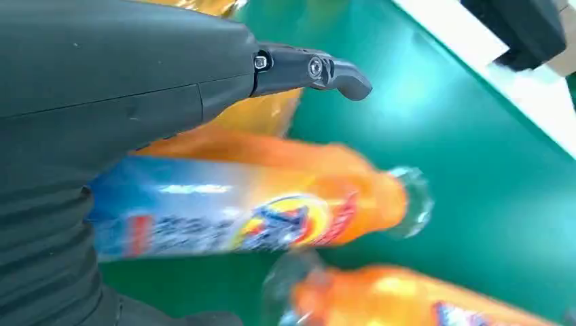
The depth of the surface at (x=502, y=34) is 21.2in.
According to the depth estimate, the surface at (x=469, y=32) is 19.6in from the camera.
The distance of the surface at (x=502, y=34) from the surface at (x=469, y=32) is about 3.9in.
